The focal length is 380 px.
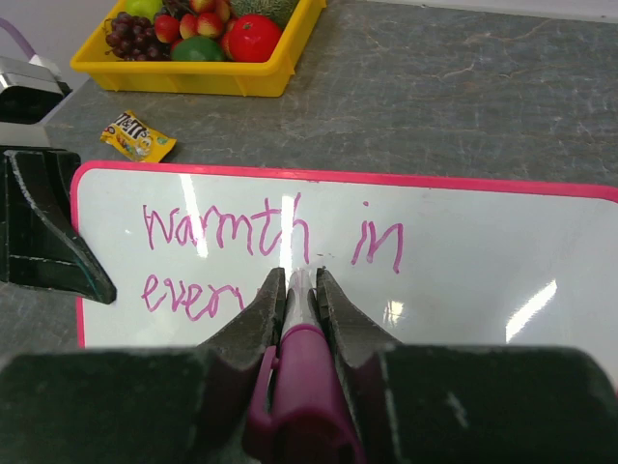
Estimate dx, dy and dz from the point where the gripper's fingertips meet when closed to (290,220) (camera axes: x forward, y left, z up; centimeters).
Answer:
(7.1, 0.8, 2.5)

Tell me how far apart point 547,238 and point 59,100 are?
0.332 meters

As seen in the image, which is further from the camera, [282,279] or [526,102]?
[526,102]

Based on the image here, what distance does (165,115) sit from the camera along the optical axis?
56.5 cm

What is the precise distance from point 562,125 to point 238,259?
1.221ft

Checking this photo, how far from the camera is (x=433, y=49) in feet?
1.616

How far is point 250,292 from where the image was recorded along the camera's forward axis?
9.26 inches

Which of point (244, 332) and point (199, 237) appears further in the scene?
point (199, 237)

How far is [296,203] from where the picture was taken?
21.8cm

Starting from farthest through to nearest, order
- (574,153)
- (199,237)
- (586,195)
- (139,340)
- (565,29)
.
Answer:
(565,29) → (574,153) → (139,340) → (199,237) → (586,195)

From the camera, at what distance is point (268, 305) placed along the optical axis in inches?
4.13

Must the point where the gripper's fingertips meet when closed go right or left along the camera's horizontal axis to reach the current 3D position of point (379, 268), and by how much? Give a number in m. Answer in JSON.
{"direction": "right", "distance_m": 0.041}

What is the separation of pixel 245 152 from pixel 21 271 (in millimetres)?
281

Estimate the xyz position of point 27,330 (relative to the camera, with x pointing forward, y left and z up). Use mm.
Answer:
(439, 330, -115)

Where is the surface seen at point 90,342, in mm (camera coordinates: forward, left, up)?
(292, 170, -86)

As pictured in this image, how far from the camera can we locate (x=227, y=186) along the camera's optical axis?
9.17 inches

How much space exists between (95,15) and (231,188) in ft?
2.290

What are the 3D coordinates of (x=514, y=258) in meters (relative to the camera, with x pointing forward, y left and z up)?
(0.181, -0.100, -0.013)

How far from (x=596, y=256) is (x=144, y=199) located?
0.261 metres

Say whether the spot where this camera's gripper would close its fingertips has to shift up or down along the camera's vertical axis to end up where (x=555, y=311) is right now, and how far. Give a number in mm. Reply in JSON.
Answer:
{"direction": "down", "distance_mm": 19}

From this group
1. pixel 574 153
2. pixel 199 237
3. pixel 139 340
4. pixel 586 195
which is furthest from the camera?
pixel 574 153

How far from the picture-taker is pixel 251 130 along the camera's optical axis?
19.87 inches

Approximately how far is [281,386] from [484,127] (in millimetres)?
425

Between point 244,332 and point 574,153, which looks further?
point 574,153

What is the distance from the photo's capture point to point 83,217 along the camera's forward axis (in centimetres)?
27.9

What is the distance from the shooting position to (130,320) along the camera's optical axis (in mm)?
274

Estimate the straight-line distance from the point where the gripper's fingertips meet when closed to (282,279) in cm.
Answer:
1.9
